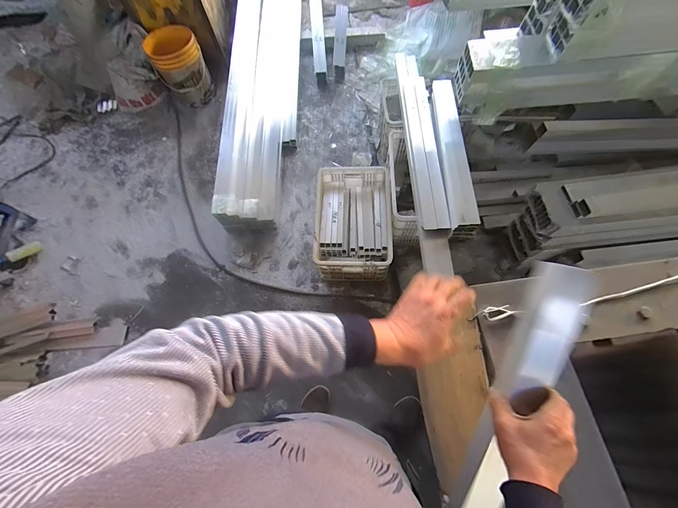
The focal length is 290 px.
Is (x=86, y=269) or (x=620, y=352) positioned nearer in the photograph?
(x=620, y=352)

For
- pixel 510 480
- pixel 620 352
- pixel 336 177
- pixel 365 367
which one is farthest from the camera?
pixel 336 177

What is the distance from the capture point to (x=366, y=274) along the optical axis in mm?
1356

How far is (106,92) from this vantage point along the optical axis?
68.67 inches

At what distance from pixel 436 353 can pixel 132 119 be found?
214.9 centimetres

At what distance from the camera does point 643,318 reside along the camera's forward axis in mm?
594

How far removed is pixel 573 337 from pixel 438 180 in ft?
2.762

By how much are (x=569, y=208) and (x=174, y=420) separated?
1256 mm

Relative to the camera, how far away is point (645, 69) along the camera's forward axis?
3.319 feet

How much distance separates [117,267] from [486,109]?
73.11 inches

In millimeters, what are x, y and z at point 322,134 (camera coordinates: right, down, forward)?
(-98, -719, 1719)

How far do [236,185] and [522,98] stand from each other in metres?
1.295

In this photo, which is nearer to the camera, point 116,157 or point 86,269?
point 86,269

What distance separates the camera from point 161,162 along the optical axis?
65.81 inches

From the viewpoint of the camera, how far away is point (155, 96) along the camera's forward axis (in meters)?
1.730

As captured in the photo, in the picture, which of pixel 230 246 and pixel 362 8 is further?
pixel 362 8

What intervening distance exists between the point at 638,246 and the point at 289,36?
2150mm

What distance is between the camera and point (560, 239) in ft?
3.480

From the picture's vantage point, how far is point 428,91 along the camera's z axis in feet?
4.522

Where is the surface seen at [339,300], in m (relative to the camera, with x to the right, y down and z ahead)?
(0.001, 0.229, 1.395)

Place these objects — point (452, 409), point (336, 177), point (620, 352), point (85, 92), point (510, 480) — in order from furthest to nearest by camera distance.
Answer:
point (85, 92) > point (336, 177) > point (452, 409) > point (620, 352) > point (510, 480)

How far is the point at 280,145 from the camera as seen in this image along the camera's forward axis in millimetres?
1609

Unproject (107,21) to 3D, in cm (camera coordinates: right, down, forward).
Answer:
(-138.4, -139.3, 170.4)
